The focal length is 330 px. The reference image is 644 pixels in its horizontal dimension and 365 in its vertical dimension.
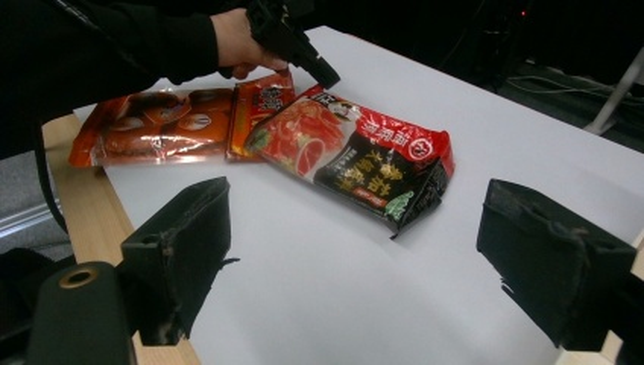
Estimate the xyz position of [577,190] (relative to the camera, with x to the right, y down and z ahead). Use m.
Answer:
(0.267, 0.009, 0.341)

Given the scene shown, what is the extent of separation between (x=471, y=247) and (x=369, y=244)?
90 mm

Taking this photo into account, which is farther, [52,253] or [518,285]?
[52,253]

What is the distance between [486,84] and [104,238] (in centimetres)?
190.0

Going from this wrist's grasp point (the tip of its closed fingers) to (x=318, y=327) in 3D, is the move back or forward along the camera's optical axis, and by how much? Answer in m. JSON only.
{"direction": "forward", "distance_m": 0.128}

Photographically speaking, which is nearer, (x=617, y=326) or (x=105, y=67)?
(x=617, y=326)

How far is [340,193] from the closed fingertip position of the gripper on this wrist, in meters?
0.20

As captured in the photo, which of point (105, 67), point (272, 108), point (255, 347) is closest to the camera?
point (255, 347)

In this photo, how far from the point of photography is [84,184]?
1.205 feet

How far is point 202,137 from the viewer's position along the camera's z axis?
38.4 centimetres

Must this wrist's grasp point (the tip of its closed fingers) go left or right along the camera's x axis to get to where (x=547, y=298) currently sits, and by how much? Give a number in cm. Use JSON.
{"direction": "right", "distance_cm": 4.1}

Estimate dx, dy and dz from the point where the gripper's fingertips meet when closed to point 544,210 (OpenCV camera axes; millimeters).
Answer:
(42, 0, -38)

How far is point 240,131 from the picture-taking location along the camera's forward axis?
402 millimetres

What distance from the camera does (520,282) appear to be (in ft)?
0.26

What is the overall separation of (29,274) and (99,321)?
438mm

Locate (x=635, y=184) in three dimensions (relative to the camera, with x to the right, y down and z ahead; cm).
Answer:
(33.2, 0.3, 34.6)

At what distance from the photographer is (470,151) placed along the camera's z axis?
390 millimetres

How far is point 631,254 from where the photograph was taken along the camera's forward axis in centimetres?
6.0

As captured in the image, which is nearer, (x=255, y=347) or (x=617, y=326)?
(x=617, y=326)

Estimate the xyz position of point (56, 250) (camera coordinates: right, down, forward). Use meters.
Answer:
(-0.839, 0.217, 1.040)

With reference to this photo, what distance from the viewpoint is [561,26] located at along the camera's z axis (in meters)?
1.81

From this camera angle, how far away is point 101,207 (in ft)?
1.12

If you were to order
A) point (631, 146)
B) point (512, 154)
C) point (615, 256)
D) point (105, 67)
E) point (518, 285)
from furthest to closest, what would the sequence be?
point (631, 146)
point (512, 154)
point (105, 67)
point (518, 285)
point (615, 256)

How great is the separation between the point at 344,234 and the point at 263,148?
0.13m

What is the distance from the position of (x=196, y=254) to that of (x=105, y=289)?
0.02 m

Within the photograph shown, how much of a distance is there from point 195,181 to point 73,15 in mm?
189

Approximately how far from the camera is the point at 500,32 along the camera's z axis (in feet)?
5.28
